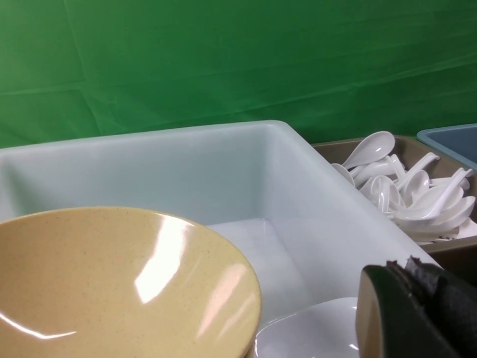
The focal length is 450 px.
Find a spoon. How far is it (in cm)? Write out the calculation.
Location: (374, 148)
Edges: (343, 163), (394, 137)
Apparent size = √((394 − 343)² + (163 − 137)²) = 57 px
Physical size ≈ 8.4 cm
Depth = focal length × physical size / apparent size = 450 × 8.4 / 57 = 66.3 cm
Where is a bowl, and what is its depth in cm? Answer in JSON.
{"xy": [82, 281], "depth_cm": 35.8}
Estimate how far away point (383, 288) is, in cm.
10.0
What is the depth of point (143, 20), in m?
0.581
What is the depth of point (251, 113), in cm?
67.2
